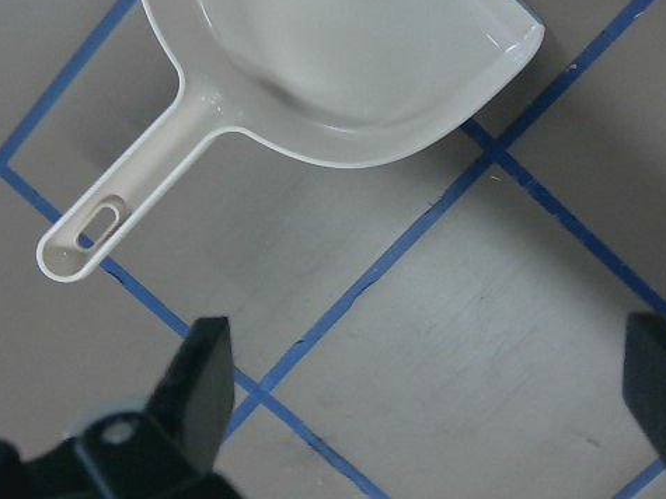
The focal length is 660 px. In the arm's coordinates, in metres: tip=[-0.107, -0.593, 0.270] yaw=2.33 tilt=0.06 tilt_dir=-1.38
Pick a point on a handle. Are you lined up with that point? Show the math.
Handle: pixel (77, 243)
Going straight down, the gripper lands at: (430, 149)
Error right in the picture ≈ -0.191 m
Error up in the picture ≈ -0.038 m
Picture right, in the arm's axes = (cos(yaw), sin(yaw)) = (cos(2.33), sin(2.33)) = (-0.688, 0.725)
Picture up, in the arm's axes = (-sin(yaw), cos(yaw)) = (-0.725, -0.688)
Move = error right · picture right + error up · picture up = -0.191 · (-0.688, 0.725) + (-0.038) · (-0.725, -0.688) = (0.159, -0.112) m
Goal = tip + move = (-0.107, -0.593) + (0.159, -0.112) = (0.052, -0.705) m
Distance to move = √(0.159² + (-0.112)²) = 0.194 m
Lined up (within 0.02 m)? 0.194 ≥ 0.02, so no
